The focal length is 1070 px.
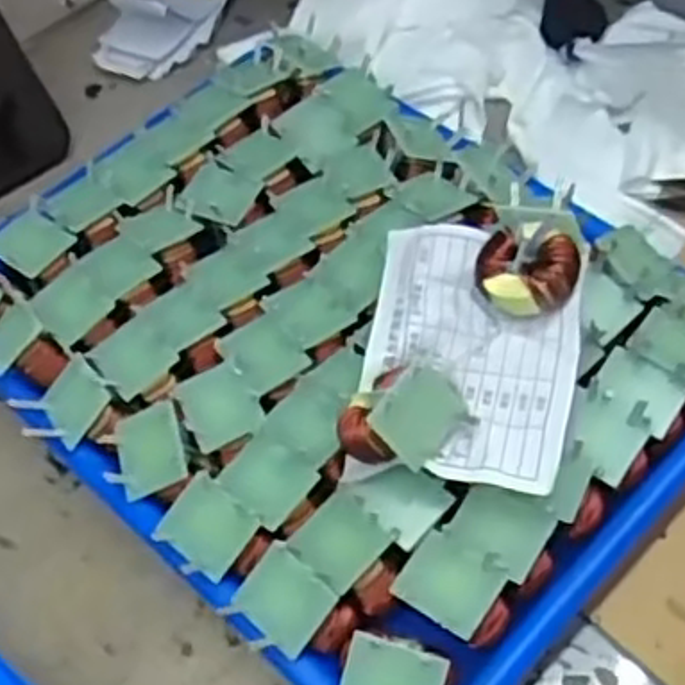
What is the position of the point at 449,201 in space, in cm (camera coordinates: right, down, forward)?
(5.0, -6.6, 50.3)

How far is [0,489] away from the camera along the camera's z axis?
0.49m

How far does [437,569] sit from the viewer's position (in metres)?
0.40

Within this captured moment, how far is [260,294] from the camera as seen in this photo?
48.9 cm

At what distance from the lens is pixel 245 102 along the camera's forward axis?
0.56 meters

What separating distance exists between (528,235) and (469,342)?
51 millimetres

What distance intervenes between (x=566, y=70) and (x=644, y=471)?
0.25m

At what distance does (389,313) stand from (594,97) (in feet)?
0.66

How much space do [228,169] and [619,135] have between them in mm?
205

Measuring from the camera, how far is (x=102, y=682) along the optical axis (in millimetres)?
431

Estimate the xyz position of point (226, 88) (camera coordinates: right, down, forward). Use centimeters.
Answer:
(-6.0, -13.1, 56.0)

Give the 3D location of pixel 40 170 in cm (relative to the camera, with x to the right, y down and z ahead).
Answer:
(-16.8, -9.5, 60.5)

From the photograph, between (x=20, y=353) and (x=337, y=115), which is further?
(x=337, y=115)

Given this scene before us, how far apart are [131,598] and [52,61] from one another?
0.34 meters

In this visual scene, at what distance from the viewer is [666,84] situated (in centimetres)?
57.1

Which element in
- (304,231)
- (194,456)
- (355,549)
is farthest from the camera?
(304,231)

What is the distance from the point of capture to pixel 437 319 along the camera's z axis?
17.82 inches

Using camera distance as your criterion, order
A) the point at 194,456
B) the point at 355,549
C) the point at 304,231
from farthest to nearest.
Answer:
1. the point at 304,231
2. the point at 194,456
3. the point at 355,549

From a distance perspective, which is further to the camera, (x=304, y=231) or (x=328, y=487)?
(x=304, y=231)

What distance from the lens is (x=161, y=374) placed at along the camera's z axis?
0.47m

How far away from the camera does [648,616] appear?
1.396ft

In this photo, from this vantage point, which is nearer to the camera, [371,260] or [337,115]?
[371,260]

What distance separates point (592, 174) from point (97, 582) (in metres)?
0.31
